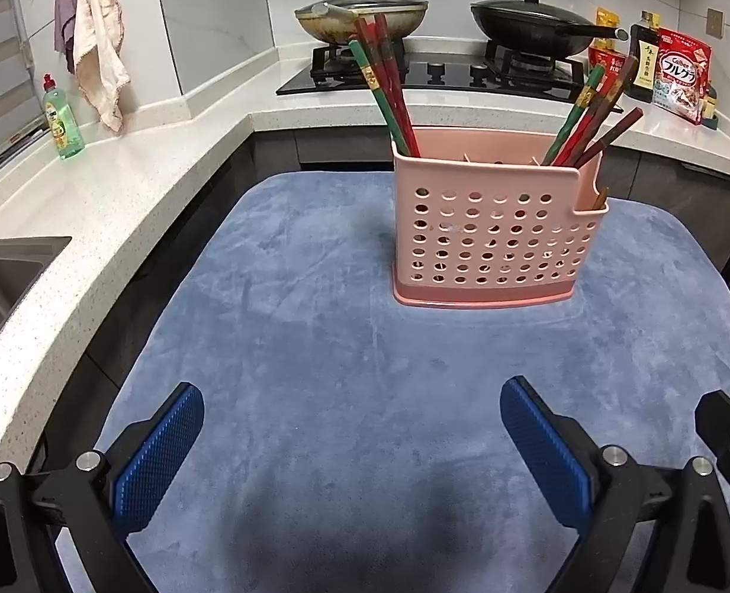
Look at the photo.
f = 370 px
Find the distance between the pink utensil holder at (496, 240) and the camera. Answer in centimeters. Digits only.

26.8

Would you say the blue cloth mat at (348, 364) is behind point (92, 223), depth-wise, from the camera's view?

no

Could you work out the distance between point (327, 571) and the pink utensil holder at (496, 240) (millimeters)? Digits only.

264

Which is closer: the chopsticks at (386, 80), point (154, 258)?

chopsticks at (386, 80)

